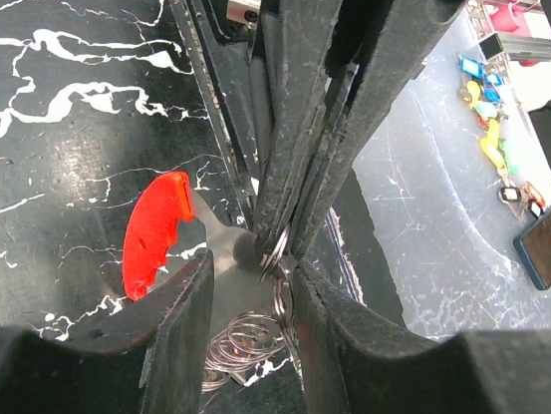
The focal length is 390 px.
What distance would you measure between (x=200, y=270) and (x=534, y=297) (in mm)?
564

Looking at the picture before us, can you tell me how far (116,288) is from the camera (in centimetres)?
23.3

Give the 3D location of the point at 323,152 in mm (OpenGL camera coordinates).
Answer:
(13, 15, -111)

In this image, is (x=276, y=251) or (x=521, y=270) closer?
(x=276, y=251)

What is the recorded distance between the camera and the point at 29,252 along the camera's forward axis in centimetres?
21.1

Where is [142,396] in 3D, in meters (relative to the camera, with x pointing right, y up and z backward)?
(-0.021, -0.030, -0.060)

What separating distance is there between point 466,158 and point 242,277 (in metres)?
0.473

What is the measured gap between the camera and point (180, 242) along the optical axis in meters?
0.264

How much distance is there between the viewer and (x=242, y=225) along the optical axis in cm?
29.7

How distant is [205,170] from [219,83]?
8.1 cm

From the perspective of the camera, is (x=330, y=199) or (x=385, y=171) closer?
(x=330, y=199)

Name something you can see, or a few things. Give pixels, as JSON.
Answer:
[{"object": "red-headed key", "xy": [155, 233]}]

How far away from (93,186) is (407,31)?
207 mm

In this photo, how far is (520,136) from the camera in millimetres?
635

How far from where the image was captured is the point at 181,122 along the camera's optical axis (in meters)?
0.289

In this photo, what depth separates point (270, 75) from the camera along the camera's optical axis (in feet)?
0.387

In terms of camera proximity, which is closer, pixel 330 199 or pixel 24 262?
pixel 330 199

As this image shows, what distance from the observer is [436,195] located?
46.2cm
